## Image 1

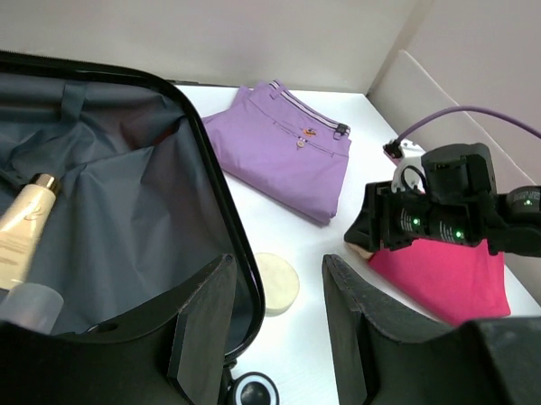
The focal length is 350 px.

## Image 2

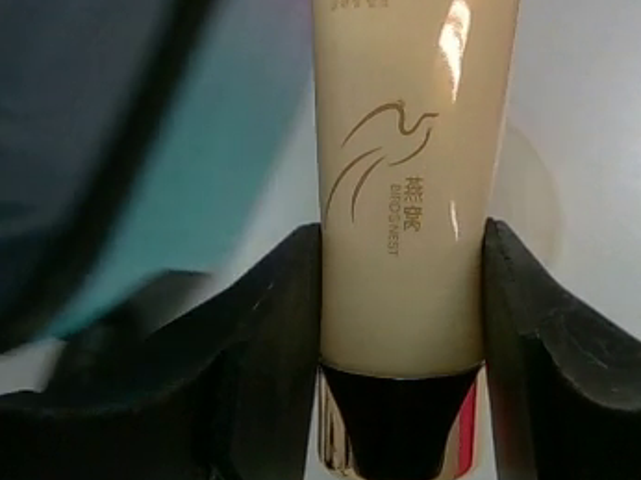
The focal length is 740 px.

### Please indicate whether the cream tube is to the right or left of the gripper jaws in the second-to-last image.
left

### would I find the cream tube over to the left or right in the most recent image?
right

